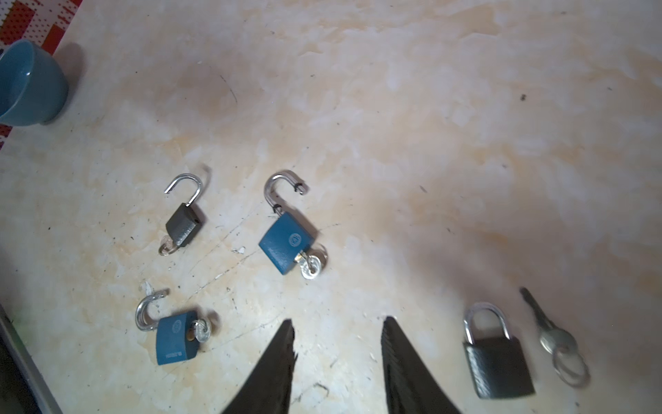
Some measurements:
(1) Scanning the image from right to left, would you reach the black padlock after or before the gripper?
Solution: before
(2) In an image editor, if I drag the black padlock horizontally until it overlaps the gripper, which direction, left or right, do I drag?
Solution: left
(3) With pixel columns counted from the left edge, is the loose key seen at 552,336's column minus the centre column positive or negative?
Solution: positive
